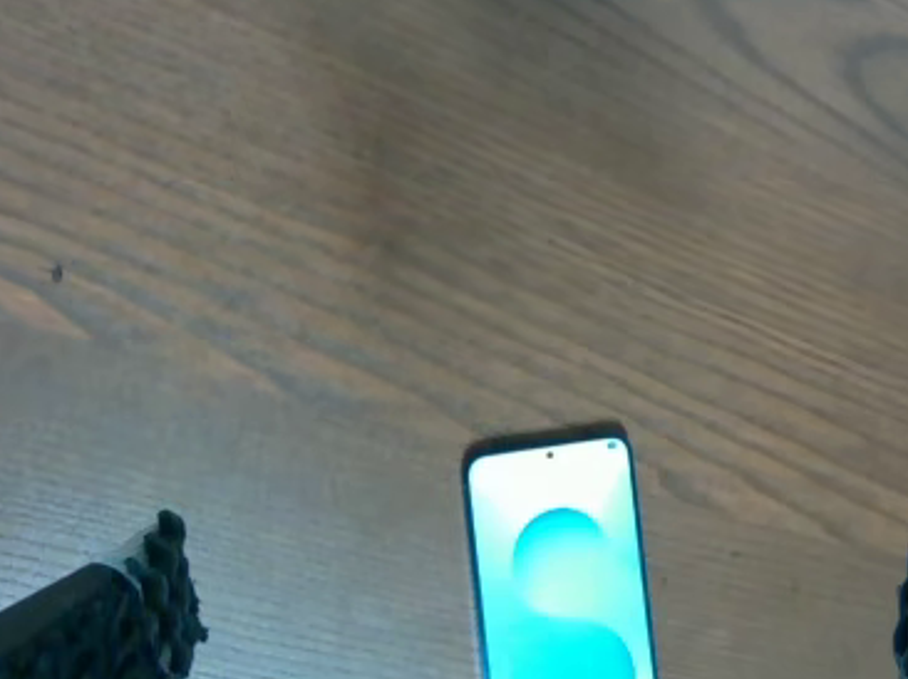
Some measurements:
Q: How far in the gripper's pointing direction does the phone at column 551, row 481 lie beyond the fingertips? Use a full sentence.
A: Projected onto the approach axis, the distance from the fingertips to the phone at column 551, row 481 comes to 204 millimeters.
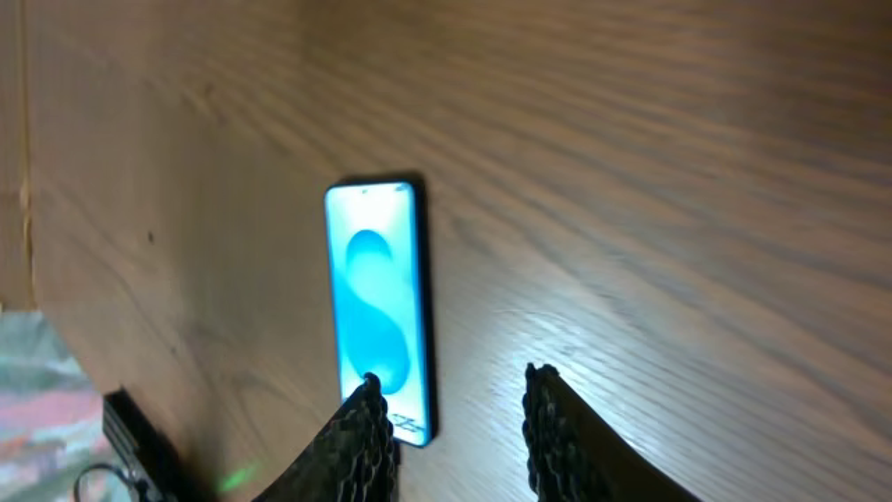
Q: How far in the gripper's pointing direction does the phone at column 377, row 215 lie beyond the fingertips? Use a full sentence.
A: Projected onto the approach axis, the distance from the fingertips to the phone at column 377, row 215 comes to 176 millimeters.
